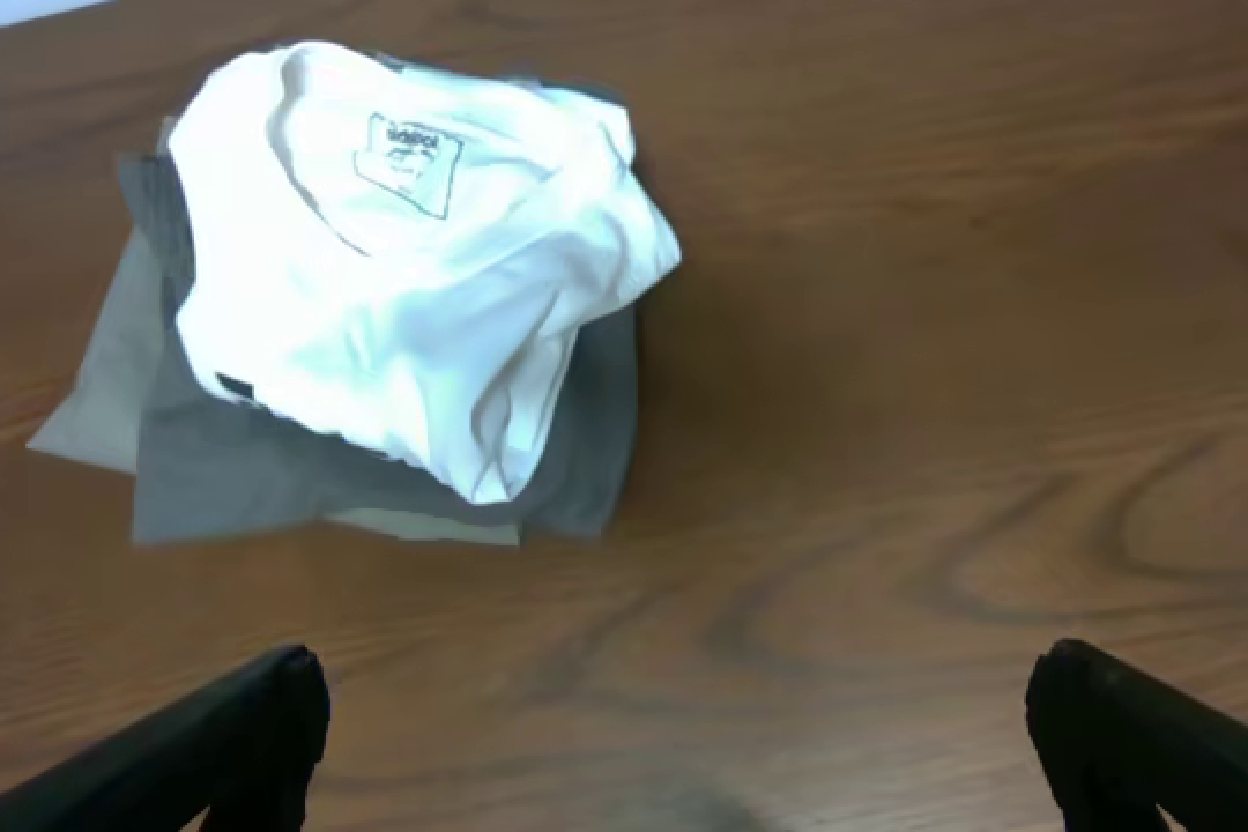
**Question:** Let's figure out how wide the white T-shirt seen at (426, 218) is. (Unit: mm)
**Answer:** About 227 mm.

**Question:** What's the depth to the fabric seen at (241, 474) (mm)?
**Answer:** About 371 mm.

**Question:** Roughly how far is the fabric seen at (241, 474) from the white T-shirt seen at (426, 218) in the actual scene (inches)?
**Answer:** About 6.2 in.

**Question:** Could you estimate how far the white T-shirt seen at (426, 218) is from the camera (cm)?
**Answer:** About 36.3 cm.

